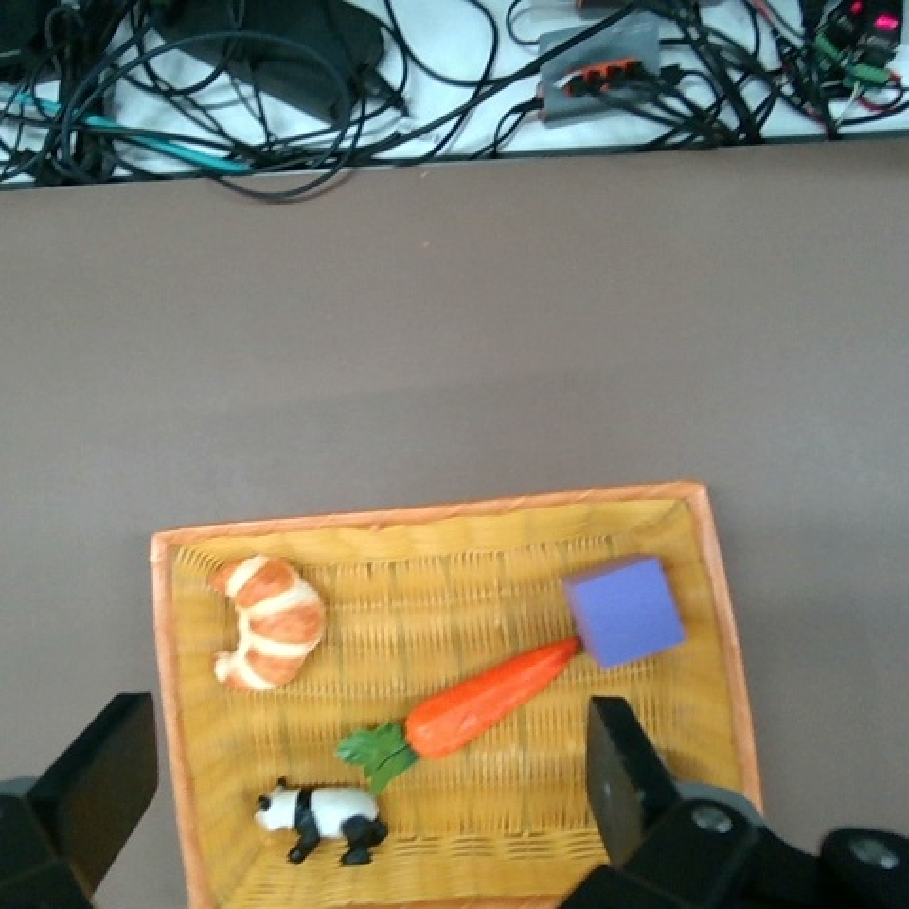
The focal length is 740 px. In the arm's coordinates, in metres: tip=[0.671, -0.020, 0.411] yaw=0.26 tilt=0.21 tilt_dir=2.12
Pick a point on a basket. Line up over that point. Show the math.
Basket: at (438, 591)
Spot straight below the gripper: (438, 599)
Error right in the image ≈ 0.001 m
Error up in the image ≈ 0.006 m
Image right, in the arm's axes = (cos(yaw), sin(yaw)) = (cos(0.26), sin(0.26)) = (0.966, 0.257)
Image up, in the arm's axes = (-sin(yaw), cos(yaw)) = (-0.257, 0.966)
Move = error right × image right + error up × image up = 0.001 × (0.966, 0.257) + 0.006 × (-0.257, 0.966) = (-0.001, 0.006) m
Goal = tip + move = (0.671, -0.020) + (-0.001, 0.006) = (0.670, -0.014) m
Length of the move = √((-0.001)² + 0.006²) = 0.006 m
Lined up before the move (within 0.02 m)? 0.006 < 0.02, so yes
